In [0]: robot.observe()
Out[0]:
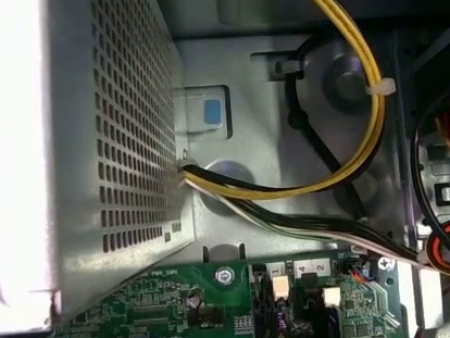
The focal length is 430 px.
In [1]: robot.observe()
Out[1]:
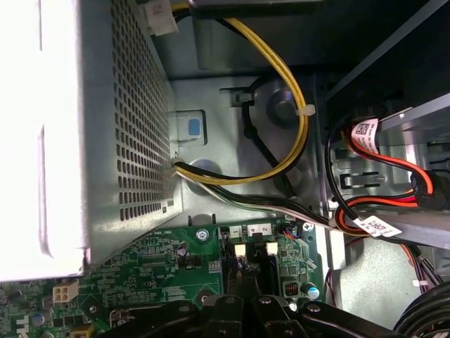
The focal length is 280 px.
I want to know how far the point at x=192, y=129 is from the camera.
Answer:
20.7 cm
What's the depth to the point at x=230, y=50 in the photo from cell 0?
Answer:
21.6 cm
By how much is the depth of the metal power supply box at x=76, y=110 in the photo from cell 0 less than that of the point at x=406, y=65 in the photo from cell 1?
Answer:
5.1 cm
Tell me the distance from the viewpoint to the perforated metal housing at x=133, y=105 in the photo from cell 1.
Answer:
9.3 cm
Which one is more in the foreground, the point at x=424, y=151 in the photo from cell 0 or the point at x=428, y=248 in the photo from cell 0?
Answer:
the point at x=428, y=248 in the photo from cell 0
